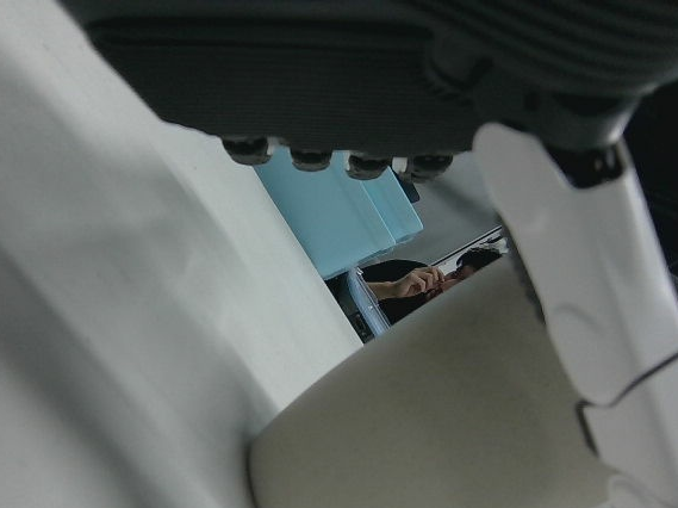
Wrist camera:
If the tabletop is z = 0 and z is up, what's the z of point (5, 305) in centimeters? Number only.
0.0
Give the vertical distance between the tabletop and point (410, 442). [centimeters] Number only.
5.4
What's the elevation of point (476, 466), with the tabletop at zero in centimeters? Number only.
6.6
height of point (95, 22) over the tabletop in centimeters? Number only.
5.5
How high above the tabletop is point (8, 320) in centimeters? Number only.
0.0
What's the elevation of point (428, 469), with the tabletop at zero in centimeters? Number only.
5.5
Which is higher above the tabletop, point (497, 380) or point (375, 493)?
point (497, 380)
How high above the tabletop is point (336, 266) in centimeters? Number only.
1.7
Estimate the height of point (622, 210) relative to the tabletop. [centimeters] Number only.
10.3
